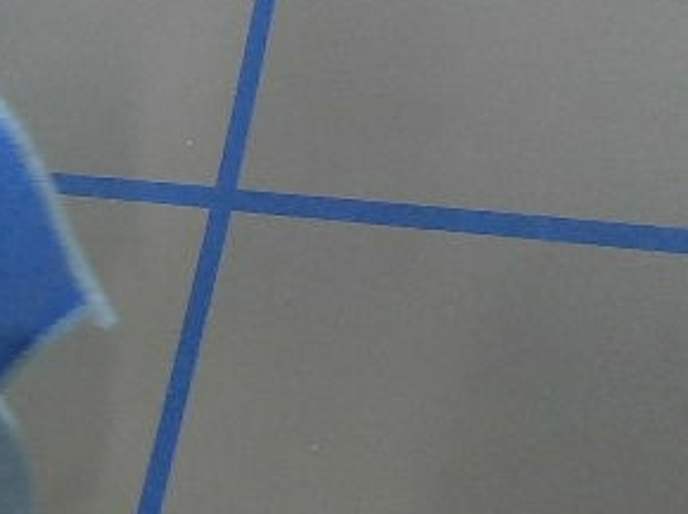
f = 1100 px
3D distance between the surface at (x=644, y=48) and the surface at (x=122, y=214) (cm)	23.5
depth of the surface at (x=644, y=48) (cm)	45.7
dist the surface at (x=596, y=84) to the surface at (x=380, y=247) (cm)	11.2
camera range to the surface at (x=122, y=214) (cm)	48.9
